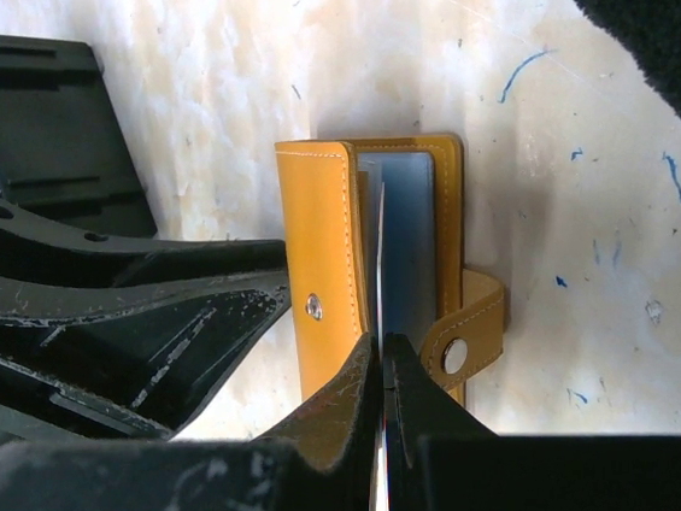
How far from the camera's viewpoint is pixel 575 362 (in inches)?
5.60

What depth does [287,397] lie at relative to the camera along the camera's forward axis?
27.5 cm

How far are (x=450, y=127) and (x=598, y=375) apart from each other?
0.086m

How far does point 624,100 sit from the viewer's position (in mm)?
119

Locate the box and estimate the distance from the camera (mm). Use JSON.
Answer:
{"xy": [34, 136], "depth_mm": 337}

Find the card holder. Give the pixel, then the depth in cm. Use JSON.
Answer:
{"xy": [327, 236], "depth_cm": 16.8}

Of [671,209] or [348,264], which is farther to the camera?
[348,264]

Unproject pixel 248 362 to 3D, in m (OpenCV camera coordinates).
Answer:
(-0.051, 0.060, 0.301)

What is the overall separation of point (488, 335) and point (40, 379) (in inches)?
5.88

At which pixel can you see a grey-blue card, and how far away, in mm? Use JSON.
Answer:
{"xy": [410, 245], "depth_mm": 163}

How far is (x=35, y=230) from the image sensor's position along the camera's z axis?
0.707 feet

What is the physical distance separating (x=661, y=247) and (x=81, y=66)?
14.73 inches

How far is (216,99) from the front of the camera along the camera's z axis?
269mm

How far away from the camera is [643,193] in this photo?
0.393 feet

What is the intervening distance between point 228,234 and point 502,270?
17.1 cm

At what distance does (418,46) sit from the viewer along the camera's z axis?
0.165 meters

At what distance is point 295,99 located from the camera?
0.219 m

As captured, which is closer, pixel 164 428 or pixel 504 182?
pixel 504 182

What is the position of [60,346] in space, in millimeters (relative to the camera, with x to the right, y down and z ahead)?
(-96, 32, 191)

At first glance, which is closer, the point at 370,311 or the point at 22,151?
the point at 370,311
